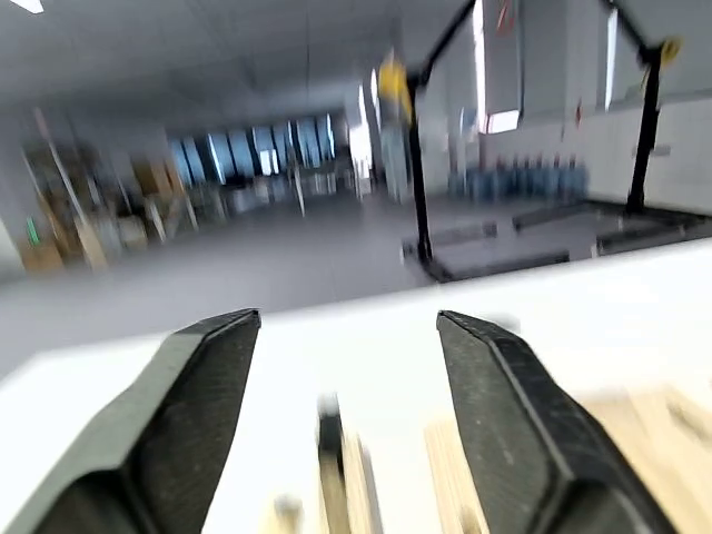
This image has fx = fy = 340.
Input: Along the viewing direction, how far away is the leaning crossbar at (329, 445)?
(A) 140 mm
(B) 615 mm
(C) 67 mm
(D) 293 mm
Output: (D)
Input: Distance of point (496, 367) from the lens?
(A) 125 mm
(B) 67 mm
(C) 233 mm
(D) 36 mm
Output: (B)
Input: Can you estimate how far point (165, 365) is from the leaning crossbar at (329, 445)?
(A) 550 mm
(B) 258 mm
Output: (B)
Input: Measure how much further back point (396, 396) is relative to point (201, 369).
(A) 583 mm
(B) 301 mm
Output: (B)
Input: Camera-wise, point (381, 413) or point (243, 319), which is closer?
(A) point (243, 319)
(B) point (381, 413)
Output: (A)
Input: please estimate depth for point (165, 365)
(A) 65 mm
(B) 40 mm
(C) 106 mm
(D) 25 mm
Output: (A)
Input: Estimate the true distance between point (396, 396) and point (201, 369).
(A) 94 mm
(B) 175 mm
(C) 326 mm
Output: (C)
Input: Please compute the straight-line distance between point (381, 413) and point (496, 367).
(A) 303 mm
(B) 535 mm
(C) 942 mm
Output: (A)
